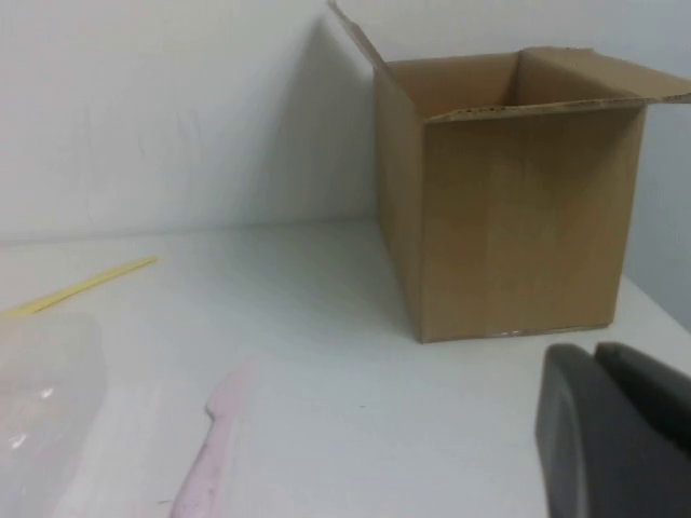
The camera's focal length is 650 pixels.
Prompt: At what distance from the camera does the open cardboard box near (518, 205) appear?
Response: 46.4 cm.

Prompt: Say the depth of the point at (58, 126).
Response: 68.8 cm.

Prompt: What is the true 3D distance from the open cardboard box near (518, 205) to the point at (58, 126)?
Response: 48.6 cm.

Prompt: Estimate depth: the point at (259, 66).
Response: 67.0 cm.

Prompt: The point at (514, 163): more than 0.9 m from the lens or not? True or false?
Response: False.

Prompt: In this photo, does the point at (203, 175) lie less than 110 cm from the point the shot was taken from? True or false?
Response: True.

